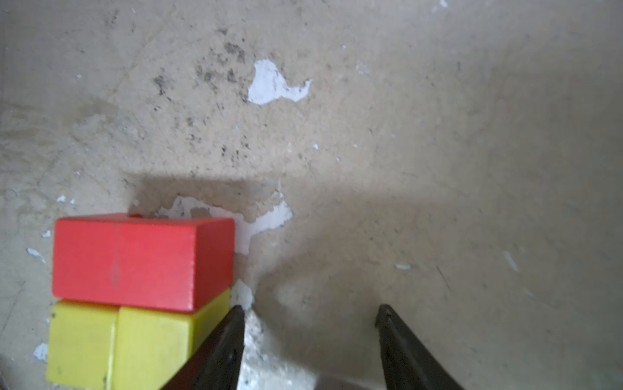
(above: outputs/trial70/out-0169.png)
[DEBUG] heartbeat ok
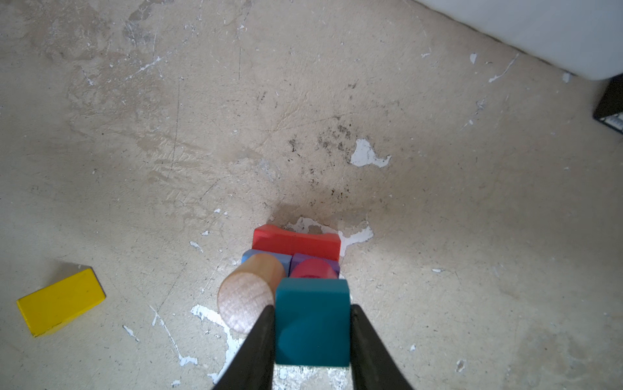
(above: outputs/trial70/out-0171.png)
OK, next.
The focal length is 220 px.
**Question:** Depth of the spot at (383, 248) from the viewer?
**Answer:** 17.4 cm, roughly.

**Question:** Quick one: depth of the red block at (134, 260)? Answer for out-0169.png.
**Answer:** 8.1 cm, roughly.

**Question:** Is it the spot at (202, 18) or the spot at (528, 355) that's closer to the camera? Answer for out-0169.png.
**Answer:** Closer: the spot at (528, 355)

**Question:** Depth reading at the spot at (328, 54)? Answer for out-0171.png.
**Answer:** The depth is 18.0 cm.

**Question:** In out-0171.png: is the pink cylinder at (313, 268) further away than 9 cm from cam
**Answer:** yes

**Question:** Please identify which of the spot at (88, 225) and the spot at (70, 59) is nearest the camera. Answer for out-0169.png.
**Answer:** The spot at (88, 225) is closer.

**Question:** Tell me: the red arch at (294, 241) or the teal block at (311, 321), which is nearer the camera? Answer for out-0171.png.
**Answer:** I'd say the teal block.

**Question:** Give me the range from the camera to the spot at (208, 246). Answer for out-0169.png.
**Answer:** It's 8.5 cm away.

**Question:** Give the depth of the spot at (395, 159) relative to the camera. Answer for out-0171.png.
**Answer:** It's roughly 17.5 cm from the lens.

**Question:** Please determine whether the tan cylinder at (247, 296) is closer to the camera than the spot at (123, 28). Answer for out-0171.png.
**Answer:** yes

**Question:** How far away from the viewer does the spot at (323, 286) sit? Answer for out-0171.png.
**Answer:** The depth is 9.2 cm.

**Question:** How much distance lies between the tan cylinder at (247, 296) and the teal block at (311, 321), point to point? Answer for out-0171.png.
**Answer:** Roughly 3.5 cm in a straight line.

